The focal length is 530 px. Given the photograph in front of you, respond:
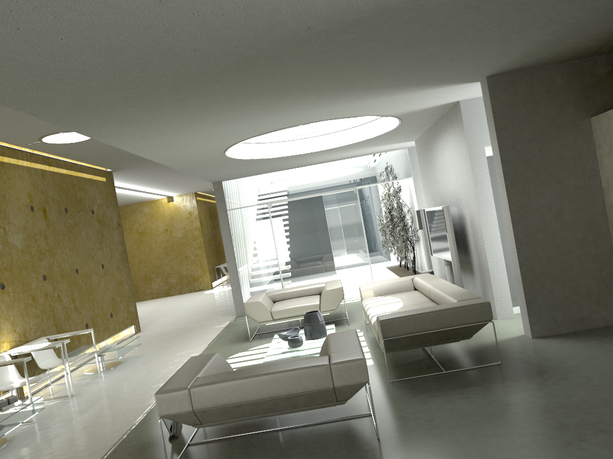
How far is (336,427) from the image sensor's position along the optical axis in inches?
156

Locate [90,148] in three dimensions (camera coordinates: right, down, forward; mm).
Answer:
(-3353, -1260, 8248)

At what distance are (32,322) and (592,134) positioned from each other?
711 cm

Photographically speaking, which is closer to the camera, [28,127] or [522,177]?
[522,177]

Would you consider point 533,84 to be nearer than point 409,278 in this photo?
Yes

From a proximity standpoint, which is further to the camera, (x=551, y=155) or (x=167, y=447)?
(x=551, y=155)

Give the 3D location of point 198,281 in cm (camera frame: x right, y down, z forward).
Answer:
(-361, 173, 1776)

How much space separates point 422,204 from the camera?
10.4 m

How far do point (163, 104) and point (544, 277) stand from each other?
402 cm

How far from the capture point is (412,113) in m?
6.75

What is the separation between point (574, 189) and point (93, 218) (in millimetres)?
7750

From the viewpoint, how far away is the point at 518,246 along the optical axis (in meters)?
5.38

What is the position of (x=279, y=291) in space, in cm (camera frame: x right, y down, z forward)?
(-44, 99, 851)

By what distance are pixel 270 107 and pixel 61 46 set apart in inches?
96.4

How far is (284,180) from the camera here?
1048cm

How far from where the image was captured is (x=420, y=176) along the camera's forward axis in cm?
1039

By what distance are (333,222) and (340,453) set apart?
7.11m

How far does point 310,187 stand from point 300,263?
1521 mm

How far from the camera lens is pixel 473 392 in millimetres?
4191

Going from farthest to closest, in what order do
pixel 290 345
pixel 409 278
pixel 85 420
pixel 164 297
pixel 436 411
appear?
pixel 164 297 → pixel 409 278 → pixel 290 345 → pixel 85 420 → pixel 436 411

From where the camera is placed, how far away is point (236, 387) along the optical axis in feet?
11.9

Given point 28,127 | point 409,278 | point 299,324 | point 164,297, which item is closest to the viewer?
point 28,127

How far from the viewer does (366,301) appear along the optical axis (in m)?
6.95
